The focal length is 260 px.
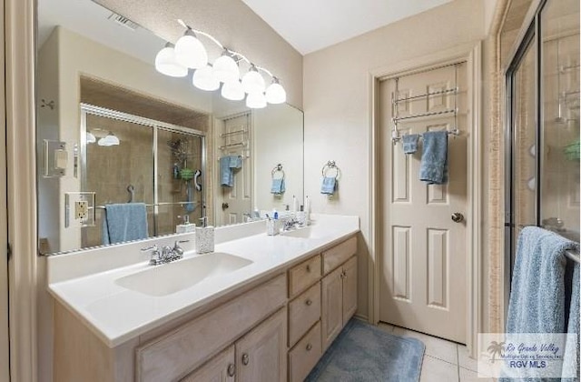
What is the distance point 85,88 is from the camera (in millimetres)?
1038

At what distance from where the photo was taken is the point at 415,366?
1.60 m

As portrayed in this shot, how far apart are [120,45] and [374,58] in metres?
1.71

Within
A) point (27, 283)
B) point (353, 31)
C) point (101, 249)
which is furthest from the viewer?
point (353, 31)

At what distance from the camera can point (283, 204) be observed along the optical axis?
2178 millimetres

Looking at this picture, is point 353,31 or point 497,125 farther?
point 353,31

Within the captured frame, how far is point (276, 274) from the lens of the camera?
1.15 metres

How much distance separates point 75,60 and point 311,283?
4.76 ft

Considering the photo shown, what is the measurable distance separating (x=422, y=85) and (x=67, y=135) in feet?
6.96

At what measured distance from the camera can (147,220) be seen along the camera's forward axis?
124 centimetres

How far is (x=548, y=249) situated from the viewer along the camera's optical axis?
2.60ft

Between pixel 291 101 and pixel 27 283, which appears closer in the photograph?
pixel 27 283

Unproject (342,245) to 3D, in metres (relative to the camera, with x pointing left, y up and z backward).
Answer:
(-0.37, -0.38, -1.83)

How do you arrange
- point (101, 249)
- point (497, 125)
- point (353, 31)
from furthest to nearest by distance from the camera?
point (353, 31) > point (497, 125) > point (101, 249)

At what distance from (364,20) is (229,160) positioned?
1.43 metres

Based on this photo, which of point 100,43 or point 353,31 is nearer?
point 100,43

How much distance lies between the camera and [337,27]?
1996 millimetres

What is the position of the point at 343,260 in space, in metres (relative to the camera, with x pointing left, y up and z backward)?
(-0.37, -0.49, -1.84)

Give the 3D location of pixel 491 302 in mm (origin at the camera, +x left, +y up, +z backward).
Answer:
(-1239, -685, -1606)

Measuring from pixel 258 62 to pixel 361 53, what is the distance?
85cm

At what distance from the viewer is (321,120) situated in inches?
90.0

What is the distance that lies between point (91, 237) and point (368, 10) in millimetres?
2115

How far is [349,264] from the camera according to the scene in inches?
76.7
